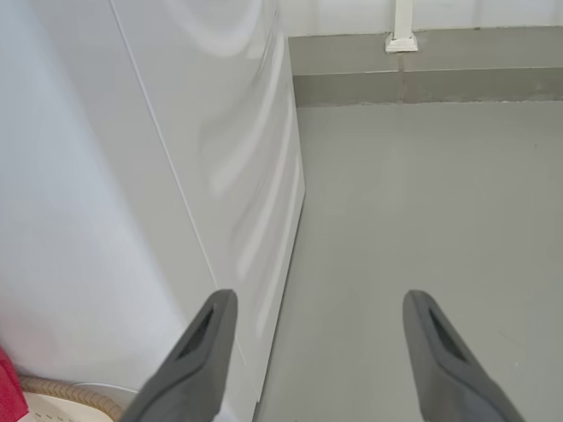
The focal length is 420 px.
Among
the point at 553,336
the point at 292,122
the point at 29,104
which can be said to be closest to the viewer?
the point at 29,104

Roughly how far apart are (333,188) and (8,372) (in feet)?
1.695

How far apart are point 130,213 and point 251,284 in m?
0.211

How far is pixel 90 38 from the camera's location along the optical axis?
18.1cm

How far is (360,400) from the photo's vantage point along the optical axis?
436 millimetres

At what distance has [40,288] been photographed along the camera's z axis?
0.890 feet

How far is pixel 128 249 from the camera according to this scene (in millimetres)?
228

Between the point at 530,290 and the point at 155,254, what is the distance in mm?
477

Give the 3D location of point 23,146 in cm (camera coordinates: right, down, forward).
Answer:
(-11.5, -2.8, 19.1)

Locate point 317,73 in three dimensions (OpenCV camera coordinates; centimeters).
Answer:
(7.5, -29.1, 89.9)

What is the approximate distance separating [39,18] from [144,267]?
0.131 metres

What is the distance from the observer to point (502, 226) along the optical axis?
59.4 centimetres

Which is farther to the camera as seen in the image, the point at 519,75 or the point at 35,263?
the point at 519,75

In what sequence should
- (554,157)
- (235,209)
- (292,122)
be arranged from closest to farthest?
1. (235,209)
2. (292,122)
3. (554,157)

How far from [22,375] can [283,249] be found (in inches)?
12.07

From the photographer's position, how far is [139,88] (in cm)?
21.7

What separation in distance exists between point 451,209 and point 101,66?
0.569 m

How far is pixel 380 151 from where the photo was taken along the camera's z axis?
30.46 inches

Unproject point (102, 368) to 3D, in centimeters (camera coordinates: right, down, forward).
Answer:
(-14.6, 12.9, 34.0)

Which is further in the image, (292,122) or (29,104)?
(292,122)

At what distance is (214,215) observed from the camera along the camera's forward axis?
31.2 cm

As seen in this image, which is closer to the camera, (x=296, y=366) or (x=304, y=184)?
(x=296, y=366)

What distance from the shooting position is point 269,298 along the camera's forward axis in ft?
1.588
